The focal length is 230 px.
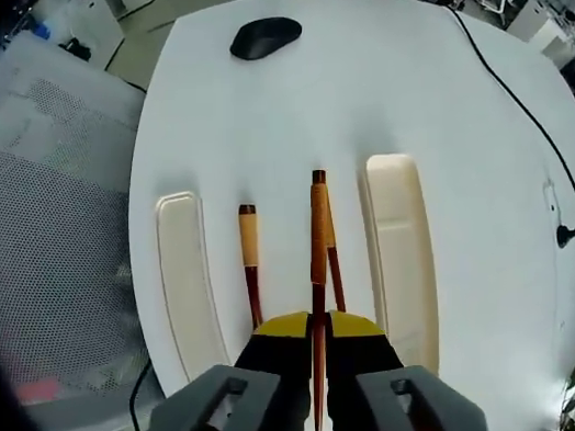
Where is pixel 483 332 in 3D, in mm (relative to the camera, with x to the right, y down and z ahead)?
(221, 141, 170)

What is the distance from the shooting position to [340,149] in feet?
0.727

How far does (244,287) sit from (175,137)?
0.187 m

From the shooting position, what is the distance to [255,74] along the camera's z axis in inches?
9.84

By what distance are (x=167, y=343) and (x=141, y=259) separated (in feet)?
0.316

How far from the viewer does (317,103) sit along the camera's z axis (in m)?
0.234

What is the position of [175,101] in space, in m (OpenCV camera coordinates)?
(-0.152, -0.147, 0.254)

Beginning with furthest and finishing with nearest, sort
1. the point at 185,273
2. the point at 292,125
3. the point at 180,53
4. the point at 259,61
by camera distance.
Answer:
1. the point at 180,53
2. the point at 259,61
3. the point at 292,125
4. the point at 185,273

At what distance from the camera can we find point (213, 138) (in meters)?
0.236

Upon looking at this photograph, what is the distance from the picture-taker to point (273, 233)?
8.34 inches

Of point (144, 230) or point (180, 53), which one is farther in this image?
point (180, 53)

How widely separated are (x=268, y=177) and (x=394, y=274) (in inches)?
5.95

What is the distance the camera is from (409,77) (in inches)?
9.22

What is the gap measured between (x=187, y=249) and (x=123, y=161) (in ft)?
0.610

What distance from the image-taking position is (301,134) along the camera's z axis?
22.8cm

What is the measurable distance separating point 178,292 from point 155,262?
1.64 inches

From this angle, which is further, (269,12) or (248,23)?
(269,12)

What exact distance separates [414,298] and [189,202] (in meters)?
0.239

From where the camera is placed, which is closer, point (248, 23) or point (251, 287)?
point (251, 287)

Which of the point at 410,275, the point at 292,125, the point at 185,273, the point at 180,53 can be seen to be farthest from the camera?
the point at 180,53

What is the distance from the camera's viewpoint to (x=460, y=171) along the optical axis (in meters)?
0.207

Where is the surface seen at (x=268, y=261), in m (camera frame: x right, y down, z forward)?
(-0.018, 0.042, 0.208)

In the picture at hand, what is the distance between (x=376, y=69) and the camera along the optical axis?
23.9 centimetres
